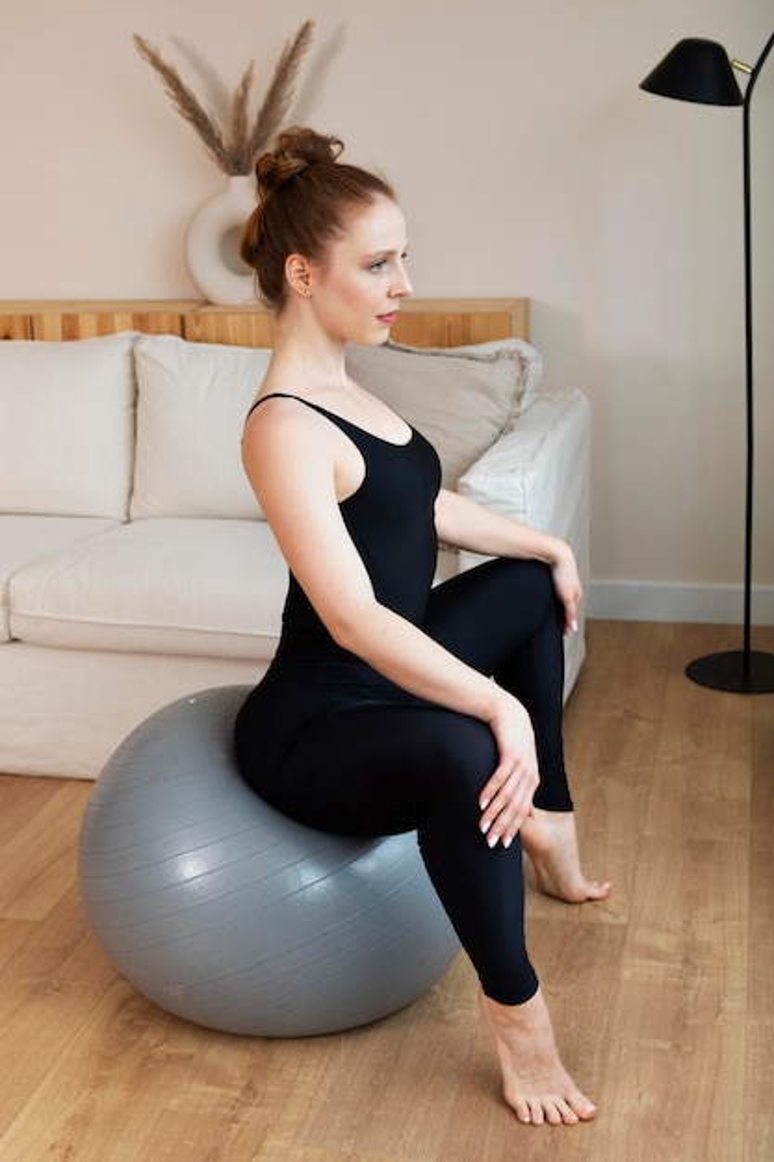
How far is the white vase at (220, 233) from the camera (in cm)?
396.3
